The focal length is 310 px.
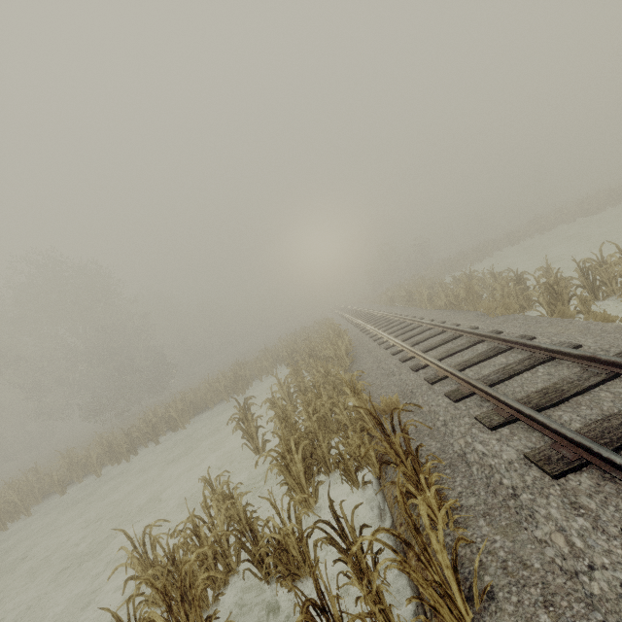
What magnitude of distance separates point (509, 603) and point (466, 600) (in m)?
0.38

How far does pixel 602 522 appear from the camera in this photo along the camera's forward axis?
2.70 m

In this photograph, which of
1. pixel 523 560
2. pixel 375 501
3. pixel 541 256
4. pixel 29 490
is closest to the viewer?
pixel 523 560

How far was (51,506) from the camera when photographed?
15180 mm

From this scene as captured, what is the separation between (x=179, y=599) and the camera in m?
3.46

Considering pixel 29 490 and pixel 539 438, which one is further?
pixel 29 490

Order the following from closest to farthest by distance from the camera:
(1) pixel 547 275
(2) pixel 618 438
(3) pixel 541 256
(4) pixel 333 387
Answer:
(2) pixel 618 438 → (4) pixel 333 387 → (1) pixel 547 275 → (3) pixel 541 256

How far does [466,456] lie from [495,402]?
1.13 meters

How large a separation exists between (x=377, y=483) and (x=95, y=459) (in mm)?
17033

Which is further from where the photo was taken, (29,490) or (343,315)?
(343,315)

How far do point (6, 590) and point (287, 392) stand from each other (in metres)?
9.61

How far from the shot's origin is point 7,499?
15.4 meters

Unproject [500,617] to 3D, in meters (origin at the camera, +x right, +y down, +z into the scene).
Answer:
(1.54, 2.50, 2.53)

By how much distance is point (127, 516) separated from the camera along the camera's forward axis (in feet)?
33.0

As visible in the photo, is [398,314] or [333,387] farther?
[398,314]

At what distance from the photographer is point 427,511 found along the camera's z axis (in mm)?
3541

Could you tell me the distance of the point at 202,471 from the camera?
11.0m

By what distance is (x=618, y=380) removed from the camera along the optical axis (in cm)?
435

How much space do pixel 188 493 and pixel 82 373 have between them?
29.4 metres

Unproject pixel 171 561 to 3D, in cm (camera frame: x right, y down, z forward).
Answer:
(-210, 377, 469)

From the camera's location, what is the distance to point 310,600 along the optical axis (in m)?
2.67

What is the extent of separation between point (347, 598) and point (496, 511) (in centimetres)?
244
